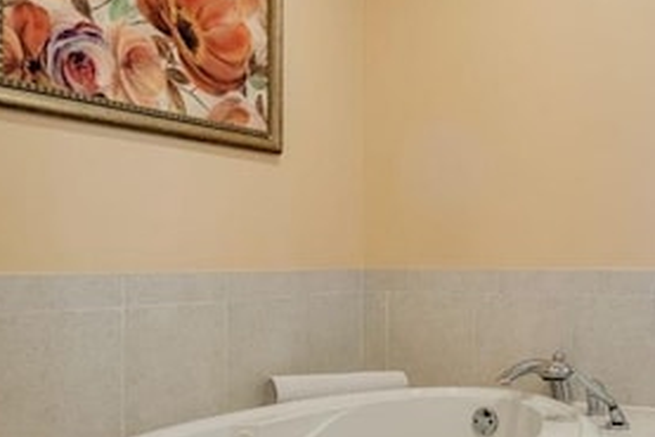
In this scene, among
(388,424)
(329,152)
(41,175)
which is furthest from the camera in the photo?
(329,152)

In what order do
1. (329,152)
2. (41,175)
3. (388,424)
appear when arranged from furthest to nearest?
(329,152) → (388,424) → (41,175)

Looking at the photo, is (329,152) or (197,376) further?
(329,152)

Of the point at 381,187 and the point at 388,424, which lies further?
the point at 381,187

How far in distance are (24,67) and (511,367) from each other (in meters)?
1.47

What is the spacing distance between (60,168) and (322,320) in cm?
95

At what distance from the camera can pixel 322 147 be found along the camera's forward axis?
99.3 inches

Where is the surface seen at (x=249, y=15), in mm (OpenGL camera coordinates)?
(-199, 565, -2255)

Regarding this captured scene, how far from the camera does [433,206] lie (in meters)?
2.51

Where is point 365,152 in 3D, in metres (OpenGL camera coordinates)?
(0.15, 0.23, -2.69)

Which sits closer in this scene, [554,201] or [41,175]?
[41,175]

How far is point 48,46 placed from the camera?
178 cm

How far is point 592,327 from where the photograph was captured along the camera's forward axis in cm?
214

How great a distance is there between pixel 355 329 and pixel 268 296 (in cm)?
44

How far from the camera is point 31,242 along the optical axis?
1738 millimetres

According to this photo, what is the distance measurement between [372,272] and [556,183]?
732 millimetres

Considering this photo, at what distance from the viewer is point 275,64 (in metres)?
2.32

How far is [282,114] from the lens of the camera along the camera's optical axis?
2.36 m

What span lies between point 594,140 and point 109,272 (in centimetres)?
138

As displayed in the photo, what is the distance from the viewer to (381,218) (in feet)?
8.65

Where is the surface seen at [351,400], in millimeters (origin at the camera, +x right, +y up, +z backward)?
(71, -513, -2097)

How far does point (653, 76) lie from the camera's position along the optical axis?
6.82 ft

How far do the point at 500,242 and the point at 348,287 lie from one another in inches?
21.6
